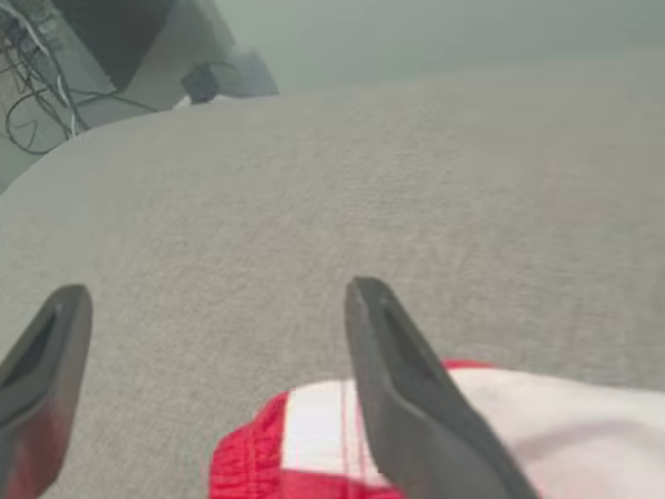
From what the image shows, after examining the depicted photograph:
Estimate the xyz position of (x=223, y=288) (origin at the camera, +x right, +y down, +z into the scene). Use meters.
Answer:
(-0.049, 0.018, 0.281)

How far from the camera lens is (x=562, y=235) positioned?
0.757 feet

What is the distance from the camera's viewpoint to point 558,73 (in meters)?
0.302

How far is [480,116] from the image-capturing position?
0.300 metres

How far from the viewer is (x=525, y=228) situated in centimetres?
23.9

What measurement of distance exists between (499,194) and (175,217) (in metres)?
0.171

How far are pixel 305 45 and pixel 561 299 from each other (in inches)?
23.03

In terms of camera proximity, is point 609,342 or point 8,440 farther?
point 609,342

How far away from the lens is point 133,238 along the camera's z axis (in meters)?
0.344

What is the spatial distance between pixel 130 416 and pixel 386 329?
0.187 m

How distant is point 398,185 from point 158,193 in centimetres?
15.7

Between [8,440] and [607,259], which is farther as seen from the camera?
[607,259]

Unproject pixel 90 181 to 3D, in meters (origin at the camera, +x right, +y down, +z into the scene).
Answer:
(-0.169, -0.048, 0.423)

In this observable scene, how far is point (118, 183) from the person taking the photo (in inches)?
15.82

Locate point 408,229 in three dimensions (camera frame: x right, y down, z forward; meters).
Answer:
(0.029, -0.008, 0.261)

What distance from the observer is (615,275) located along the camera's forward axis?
212 millimetres

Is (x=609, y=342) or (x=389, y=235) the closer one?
(x=609, y=342)

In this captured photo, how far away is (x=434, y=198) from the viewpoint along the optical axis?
269 mm

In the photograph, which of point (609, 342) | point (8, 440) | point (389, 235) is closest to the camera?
point (8, 440)

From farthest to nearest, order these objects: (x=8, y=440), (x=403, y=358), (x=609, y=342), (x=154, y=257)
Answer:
(x=154, y=257) → (x=609, y=342) → (x=403, y=358) → (x=8, y=440)

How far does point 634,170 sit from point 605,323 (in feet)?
0.222

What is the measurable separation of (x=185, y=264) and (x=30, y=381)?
23.2 cm

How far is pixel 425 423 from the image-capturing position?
81 millimetres
